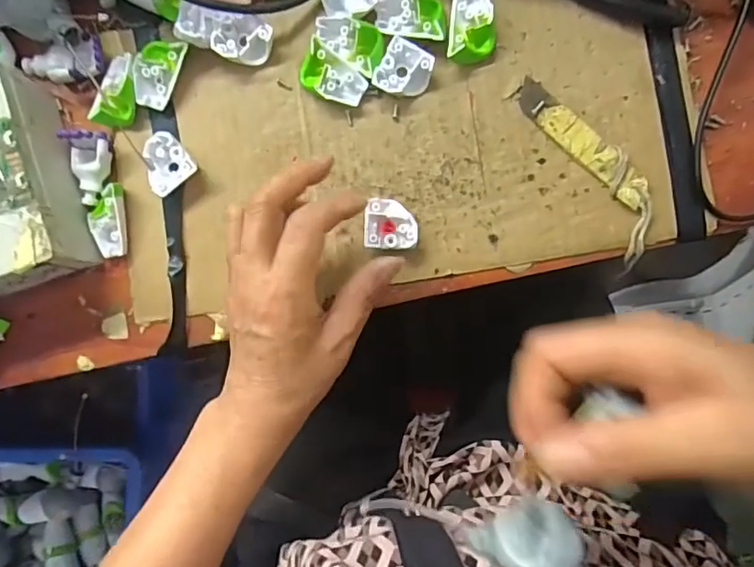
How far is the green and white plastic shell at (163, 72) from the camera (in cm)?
34.0
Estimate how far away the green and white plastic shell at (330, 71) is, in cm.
33.6
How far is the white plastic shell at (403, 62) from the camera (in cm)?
33.4
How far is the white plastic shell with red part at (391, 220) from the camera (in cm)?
33.1
